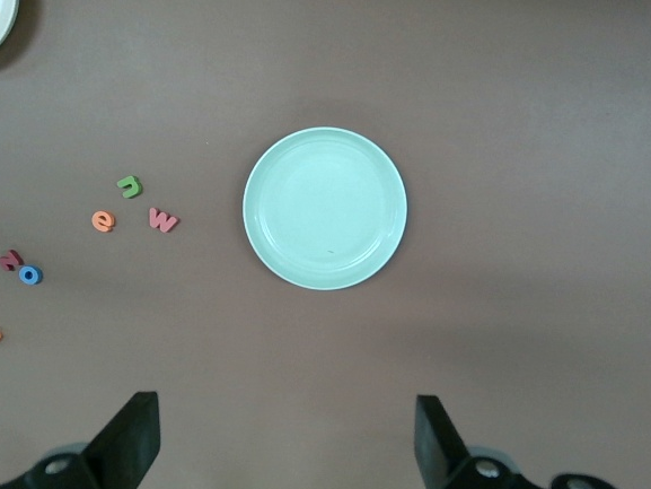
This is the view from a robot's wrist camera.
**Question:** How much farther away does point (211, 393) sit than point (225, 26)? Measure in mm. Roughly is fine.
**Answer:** 95

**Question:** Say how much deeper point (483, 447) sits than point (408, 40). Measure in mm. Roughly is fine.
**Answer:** 101

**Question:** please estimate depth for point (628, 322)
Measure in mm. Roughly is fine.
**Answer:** 576

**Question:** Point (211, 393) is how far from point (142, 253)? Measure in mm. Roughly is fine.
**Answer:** 217

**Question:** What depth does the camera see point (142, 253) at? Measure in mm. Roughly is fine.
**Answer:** 570

